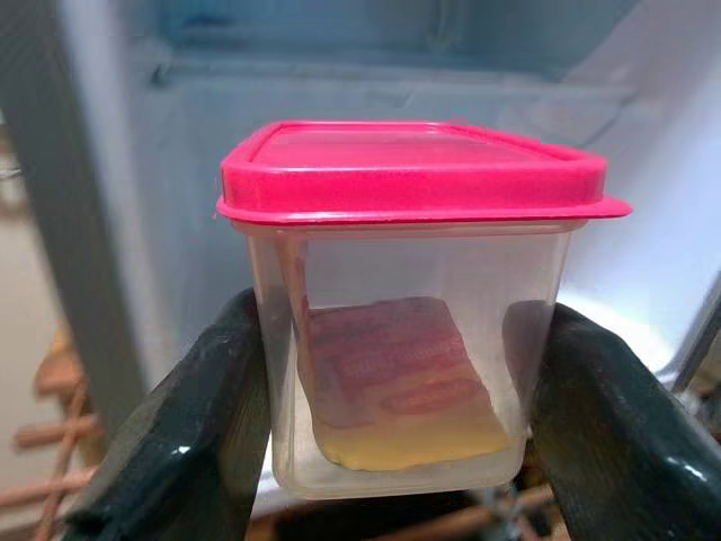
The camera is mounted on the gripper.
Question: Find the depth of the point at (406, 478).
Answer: 9.7 centimetres

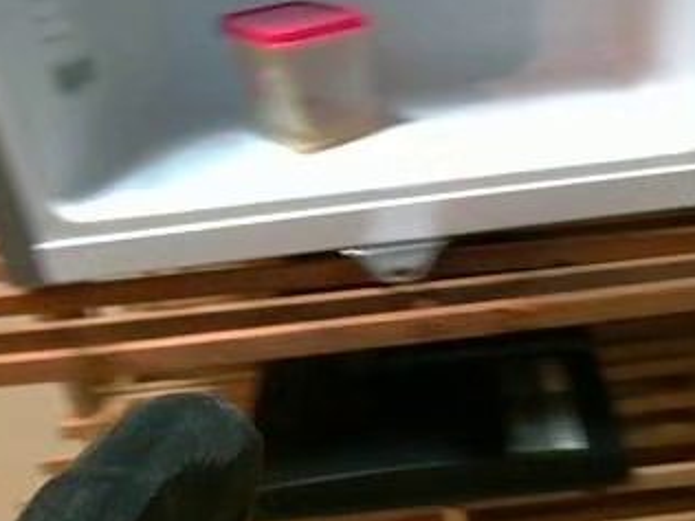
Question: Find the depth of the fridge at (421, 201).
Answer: 46.2 centimetres

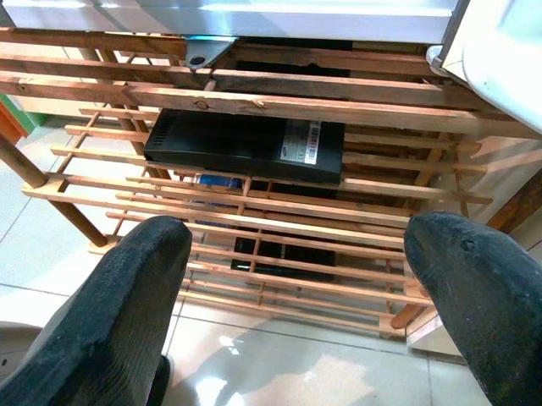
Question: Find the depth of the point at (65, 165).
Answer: 55.1 centimetres

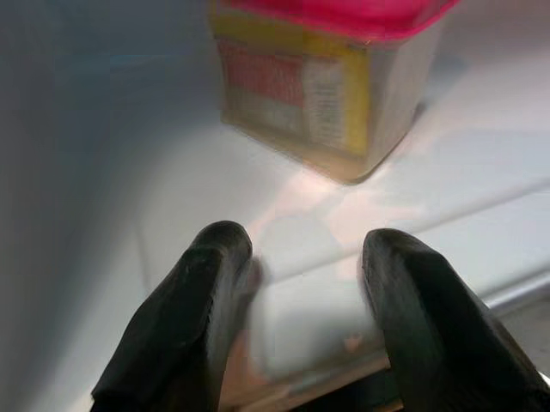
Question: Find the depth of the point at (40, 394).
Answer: 8.6 centimetres

